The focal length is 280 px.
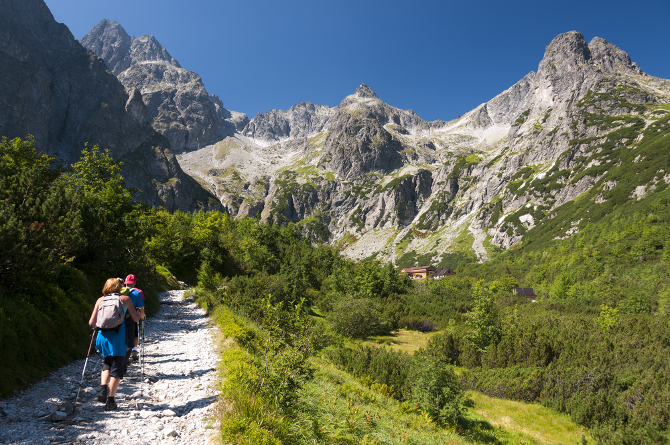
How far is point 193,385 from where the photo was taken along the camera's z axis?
7375 mm

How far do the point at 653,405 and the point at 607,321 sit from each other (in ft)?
69.7

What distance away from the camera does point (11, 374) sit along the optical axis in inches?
232

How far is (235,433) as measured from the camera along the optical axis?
4.96 meters

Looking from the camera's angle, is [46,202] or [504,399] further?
[504,399]

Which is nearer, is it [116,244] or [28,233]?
[28,233]

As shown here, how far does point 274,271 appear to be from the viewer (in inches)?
1662

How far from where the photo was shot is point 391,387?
14219mm

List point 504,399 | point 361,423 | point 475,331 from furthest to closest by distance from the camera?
point 475,331 → point 504,399 → point 361,423

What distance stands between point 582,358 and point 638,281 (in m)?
55.7

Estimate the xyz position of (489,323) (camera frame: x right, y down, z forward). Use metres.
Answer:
(12.45, 8.13, 22.48)

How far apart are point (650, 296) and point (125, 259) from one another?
67016mm

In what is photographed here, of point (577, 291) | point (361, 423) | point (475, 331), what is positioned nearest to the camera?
point (361, 423)

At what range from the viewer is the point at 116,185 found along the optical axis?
1770 cm

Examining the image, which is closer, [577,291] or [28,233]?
[28,233]

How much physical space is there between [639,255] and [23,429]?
309ft

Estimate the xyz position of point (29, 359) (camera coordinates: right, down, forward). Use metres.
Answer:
(-7.48, 3.35, 6.82)

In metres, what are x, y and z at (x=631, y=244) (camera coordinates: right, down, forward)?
(72.06, 5.46, 67.81)

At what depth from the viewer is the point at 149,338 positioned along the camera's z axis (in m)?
12.1

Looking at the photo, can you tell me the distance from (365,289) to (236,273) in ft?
58.6

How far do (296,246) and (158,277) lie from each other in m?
32.7

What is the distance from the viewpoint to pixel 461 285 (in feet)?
243

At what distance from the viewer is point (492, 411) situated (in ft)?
50.0
